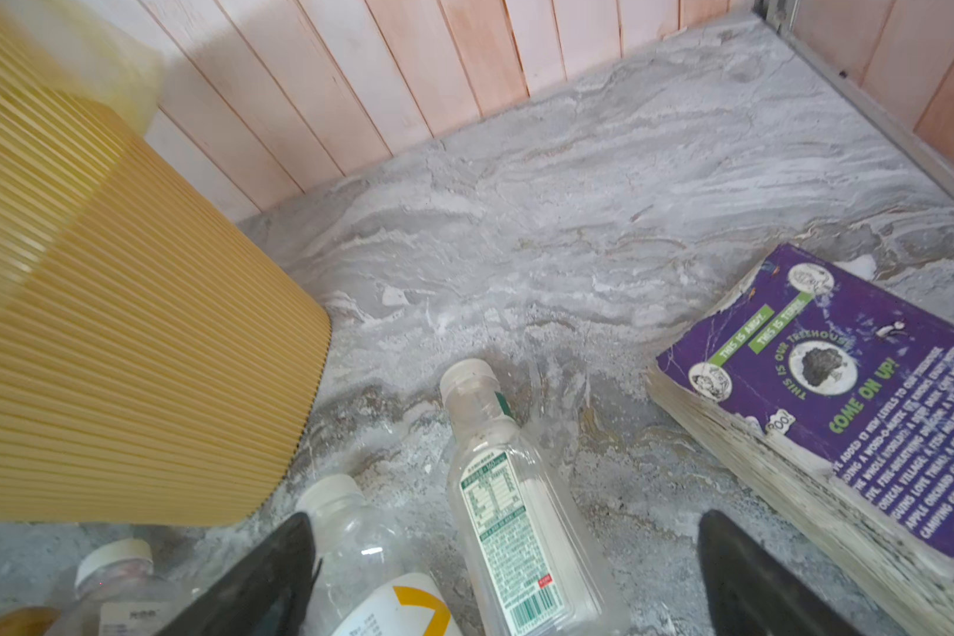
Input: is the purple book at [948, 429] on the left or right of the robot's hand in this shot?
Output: right
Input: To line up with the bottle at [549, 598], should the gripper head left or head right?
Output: right
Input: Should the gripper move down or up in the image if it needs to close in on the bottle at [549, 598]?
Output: down
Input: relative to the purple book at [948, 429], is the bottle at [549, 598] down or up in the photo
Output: down
